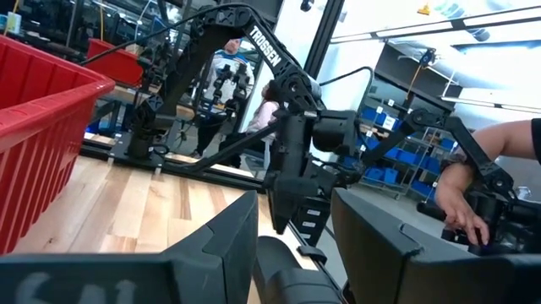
The surface at (297, 149) is at a depth of 1.6 feet.
From the lens, the surface at (95, 20) is about 13.4 feet away.
The distance between the camera and the surface at (25, 271) comes out to 0.1 feet.
